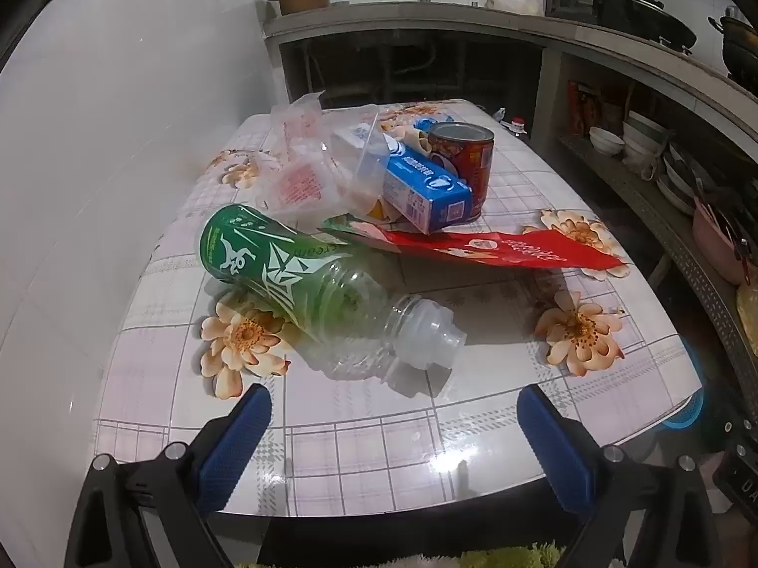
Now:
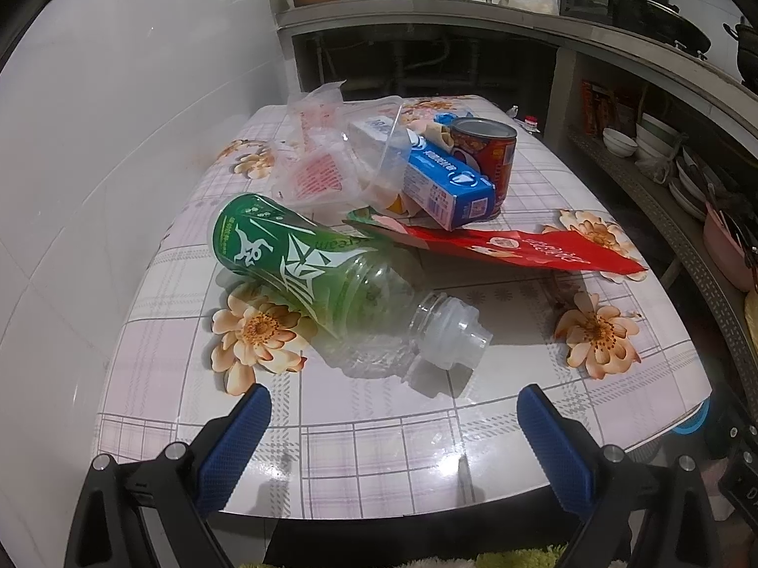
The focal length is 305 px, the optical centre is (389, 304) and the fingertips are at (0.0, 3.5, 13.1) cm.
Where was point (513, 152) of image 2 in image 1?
[490, 155]
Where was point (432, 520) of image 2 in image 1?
[425, 518]
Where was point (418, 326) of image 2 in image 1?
[392, 328]
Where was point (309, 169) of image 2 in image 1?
[291, 179]
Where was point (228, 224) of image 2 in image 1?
[213, 234]
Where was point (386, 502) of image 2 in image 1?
[367, 500]
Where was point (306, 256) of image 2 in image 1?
[286, 264]
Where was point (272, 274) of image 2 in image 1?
[255, 281]
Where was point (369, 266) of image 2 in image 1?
[344, 271]
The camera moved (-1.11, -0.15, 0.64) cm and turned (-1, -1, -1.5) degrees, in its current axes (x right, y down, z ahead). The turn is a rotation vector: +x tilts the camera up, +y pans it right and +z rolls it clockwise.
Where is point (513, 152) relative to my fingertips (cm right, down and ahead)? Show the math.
Match in image 1: (490, 155)
Lens distortion: too large to triangulate
Depth by eye ≈ 24.2 cm
Right of the camera ≈ 11.5 cm
Down from the camera ≈ -14.1 cm
From the fingertips = (right, down, depth) - fingertips = (11.5, -14.1, 24.2) - (0.0, 3.5, 13.1) = (11.5, -17.6, 11.1) cm
Would closing now pinch that exact spot? no
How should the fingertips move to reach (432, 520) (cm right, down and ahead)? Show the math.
Match in image 1: (425, 518)
Lens distortion: too large to triangulate
Depth by eye ≈ 15.0 cm
Right of the camera ≈ 2.6 cm
Down from the camera ≈ 13.1 cm
From the fingertips = (right, down, depth) - fingertips = (2.6, 13.1, 15.0) - (0.0, 3.5, 13.1) = (2.6, 9.6, 1.9) cm
Would closing now pinch that exact spot? no
